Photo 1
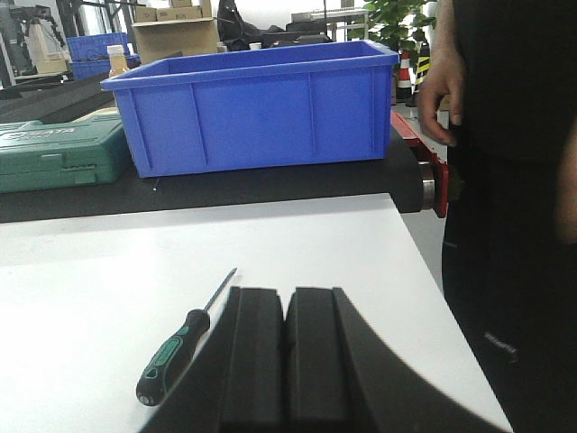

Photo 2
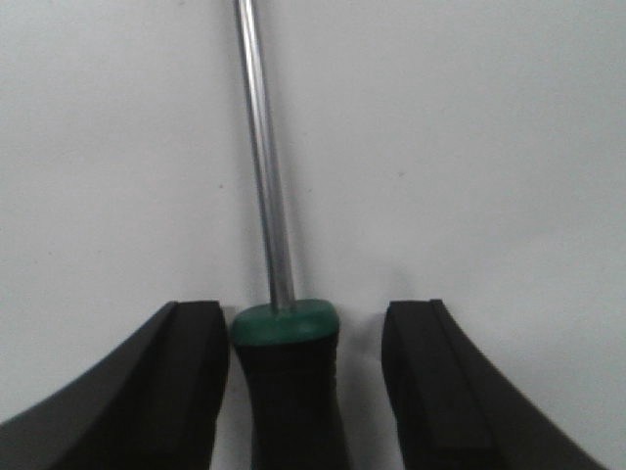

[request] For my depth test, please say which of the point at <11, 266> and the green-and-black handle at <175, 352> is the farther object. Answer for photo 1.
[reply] the point at <11, 266>
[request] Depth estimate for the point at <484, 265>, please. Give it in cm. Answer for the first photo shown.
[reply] about 78.3 centimeters
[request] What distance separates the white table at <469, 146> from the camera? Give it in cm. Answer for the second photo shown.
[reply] about 12.7 centimeters
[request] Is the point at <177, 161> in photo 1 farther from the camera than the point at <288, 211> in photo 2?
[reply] yes
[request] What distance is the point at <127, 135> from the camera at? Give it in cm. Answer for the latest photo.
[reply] about 12.5 centimeters
